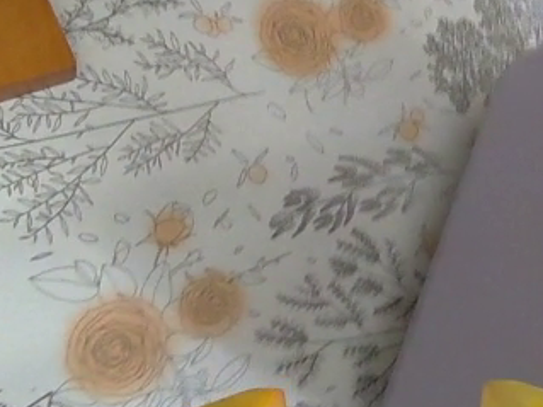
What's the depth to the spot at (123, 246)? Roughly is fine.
~12 inches

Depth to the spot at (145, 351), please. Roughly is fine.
~11 inches

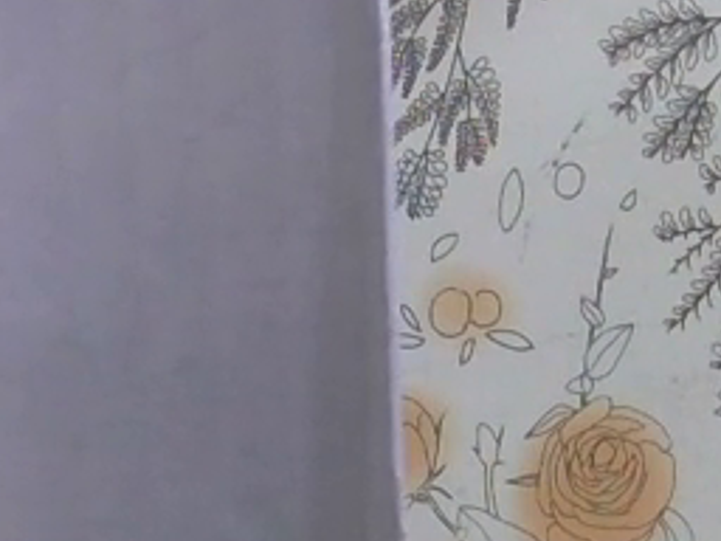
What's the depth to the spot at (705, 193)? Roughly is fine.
~9 inches

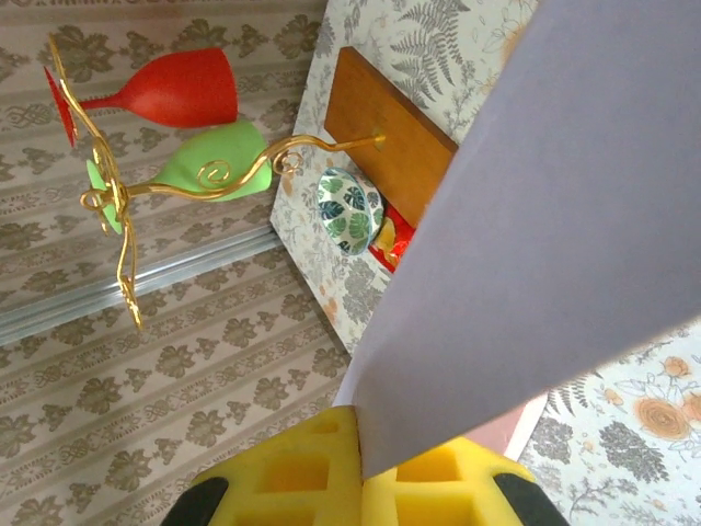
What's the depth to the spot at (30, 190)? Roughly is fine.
~22 inches

